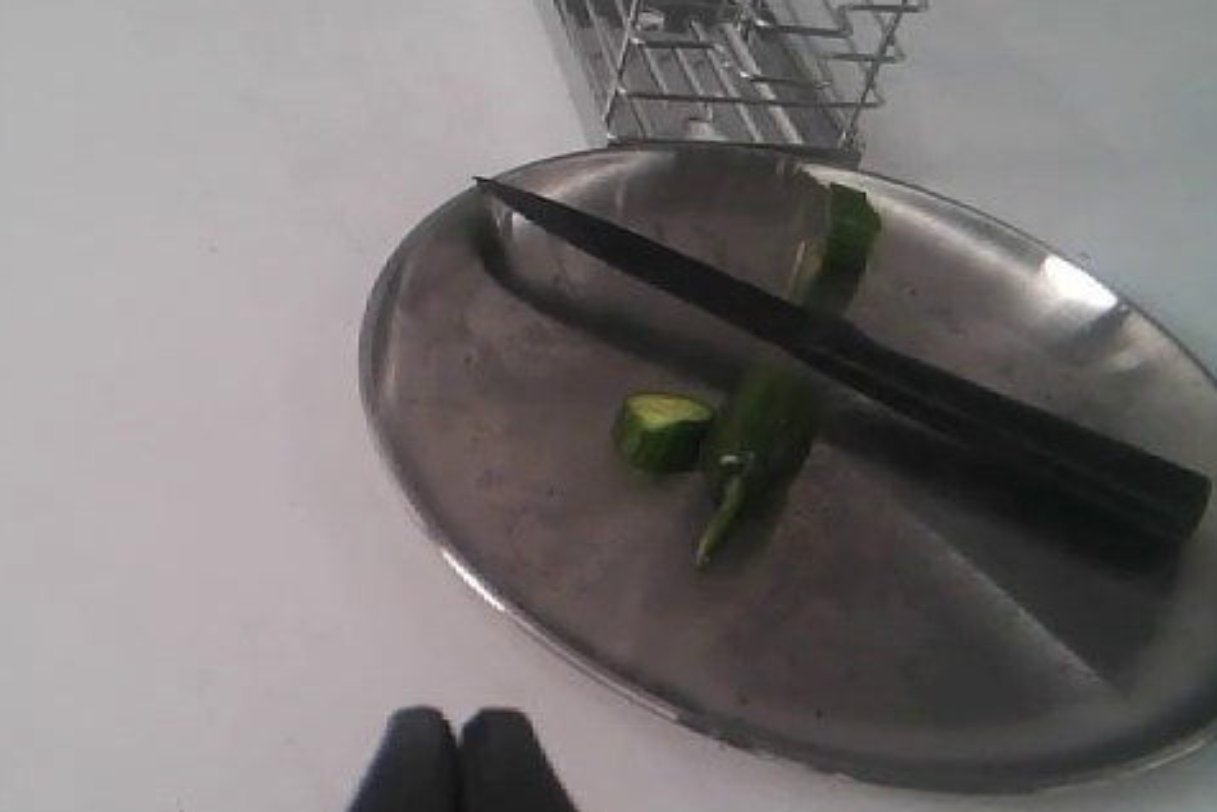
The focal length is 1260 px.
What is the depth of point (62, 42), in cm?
48.8
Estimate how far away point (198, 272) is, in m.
0.387
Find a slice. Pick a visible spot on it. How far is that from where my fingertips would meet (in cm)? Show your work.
Where the fingertips would meet: at (457, 801), depth ≈ 12.0 cm
Slice: at (659, 431), depth ≈ 34.2 cm
Forward = object depth - fingertip depth = 34.2 - 12.0 = 22.2 cm
Right of the fingertips ≈ 5.8 cm
Down from the fingertips ≈ -4.1 cm
Straight-line distance = √(forward² + right² + down²) = √(22.2² + 5.8² + (-4.1)²) = 23.3 cm
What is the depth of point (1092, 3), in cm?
66.2
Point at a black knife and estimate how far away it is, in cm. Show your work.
Location: (851, 365)
Opposite edges: (546, 234), (1200, 517)
Apparent span = √((1200 - 546)² + (517 - 234)²) = 713 px
True span ≈ 20.1 cm
Depth = focal length × true span / apparent span = 1260 × 20.1 / 713 = 35.5 cm
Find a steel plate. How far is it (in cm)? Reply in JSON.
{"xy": [903, 674], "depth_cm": 29.8}
